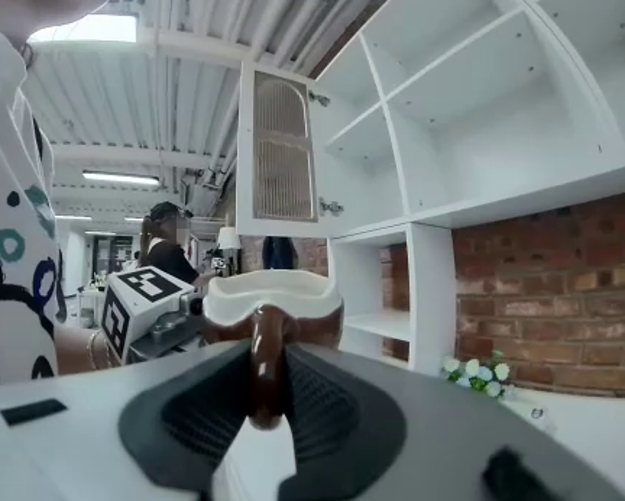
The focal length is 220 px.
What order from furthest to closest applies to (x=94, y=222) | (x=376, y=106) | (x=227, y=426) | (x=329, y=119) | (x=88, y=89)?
(x=94, y=222) > (x=88, y=89) > (x=329, y=119) > (x=376, y=106) > (x=227, y=426)

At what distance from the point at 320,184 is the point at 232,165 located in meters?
2.33

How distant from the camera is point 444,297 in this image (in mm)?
547

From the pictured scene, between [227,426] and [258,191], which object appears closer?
[227,426]

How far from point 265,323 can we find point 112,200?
484.9 cm

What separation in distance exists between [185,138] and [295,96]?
2.60m

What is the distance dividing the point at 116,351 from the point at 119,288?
63 mm

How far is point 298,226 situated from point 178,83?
85.35 inches

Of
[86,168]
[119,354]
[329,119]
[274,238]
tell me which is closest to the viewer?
[119,354]

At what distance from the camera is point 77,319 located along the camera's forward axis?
7.591 ft

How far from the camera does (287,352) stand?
10.1 centimetres

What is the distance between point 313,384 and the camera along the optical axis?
0.08 metres

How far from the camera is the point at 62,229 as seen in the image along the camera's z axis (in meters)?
2.68

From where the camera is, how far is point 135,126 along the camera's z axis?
192.8 centimetres

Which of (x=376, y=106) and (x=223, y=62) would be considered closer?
(x=376, y=106)

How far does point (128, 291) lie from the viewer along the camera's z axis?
15.2 centimetres

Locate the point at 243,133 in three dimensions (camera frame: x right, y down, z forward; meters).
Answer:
(-0.198, -0.355, 0.581)

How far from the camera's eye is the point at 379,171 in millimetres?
827

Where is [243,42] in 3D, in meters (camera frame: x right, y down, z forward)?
(-0.479, -1.706, 1.274)

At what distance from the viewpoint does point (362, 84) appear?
774 millimetres

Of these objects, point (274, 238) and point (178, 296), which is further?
point (274, 238)

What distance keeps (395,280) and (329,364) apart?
815 mm

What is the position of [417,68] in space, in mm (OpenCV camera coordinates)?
(408, -626, 618)
